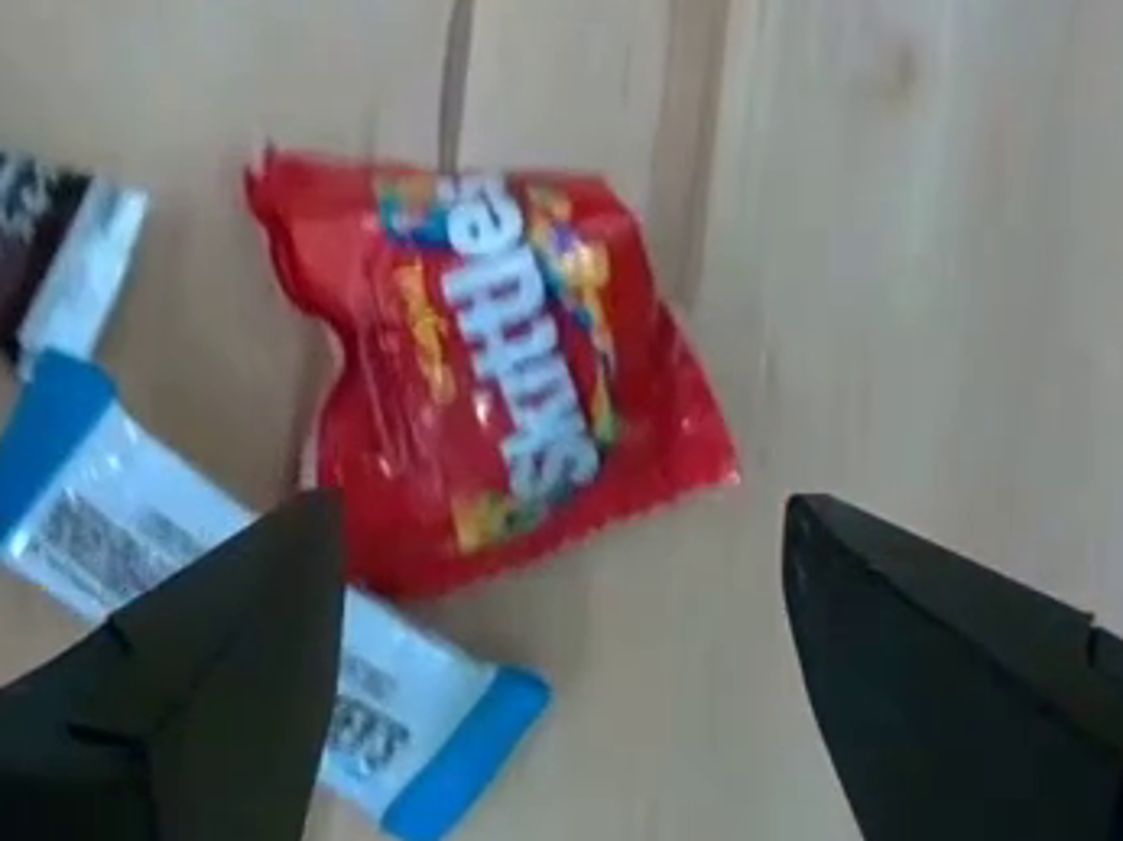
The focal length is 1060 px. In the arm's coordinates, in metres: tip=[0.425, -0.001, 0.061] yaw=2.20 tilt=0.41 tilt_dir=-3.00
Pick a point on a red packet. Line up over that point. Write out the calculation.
Red packet: at (494, 378)
Spot straight below the gripper: (484, 489)
Error right in the image: about 0.001 m
Error up in the image: about 0.017 m
Image right, in the arm's axes = (cos(yaw), sin(yaw)) = (cos(2.20), sin(2.20)) = (-0.589, 0.808)
Image up, in the arm's axes = (-sin(yaw), cos(yaw)) = (-0.808, -0.589)
Move = error right * image right + error up * image up = 0.001 * (-0.589, 0.808) + 0.017 * (-0.808, -0.589) = (-0.014, -0.009) m
Goal = tip + move = (0.425, -0.001) + (-0.014, -0.009) = (0.411, -0.010) m
Length of the move = sqrt((-0.014)^2 + (-0.009)^2) = 0.017 m
Already lined up (within 0.02 m)? 0.017 < 0.02, so yes
